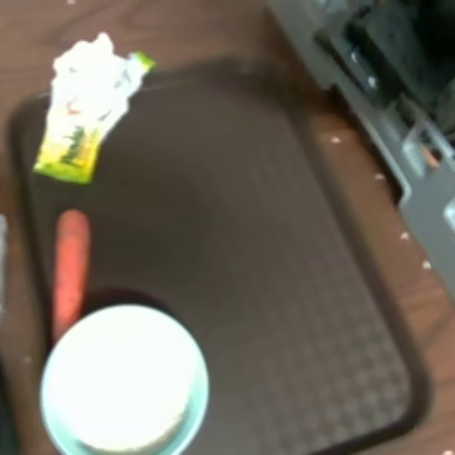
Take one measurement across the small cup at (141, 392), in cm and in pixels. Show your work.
Real size ≈ 12.0 cm
Endpoints: (42, 392), (207, 392)
Apparent size = 207 - 42 = 165 px
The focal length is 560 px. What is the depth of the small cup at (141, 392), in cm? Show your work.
Depth = focal length * real size / apparent size = 560 * 12.0 / 165 = 40.7 cm
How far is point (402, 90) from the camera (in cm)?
33.7
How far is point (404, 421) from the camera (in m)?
0.45
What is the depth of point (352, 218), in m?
0.54
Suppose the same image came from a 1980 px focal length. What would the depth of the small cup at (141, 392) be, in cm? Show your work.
Depth = focal length * real size / apparent size = 1980 * 12.0 / 165 = 144.0 cm
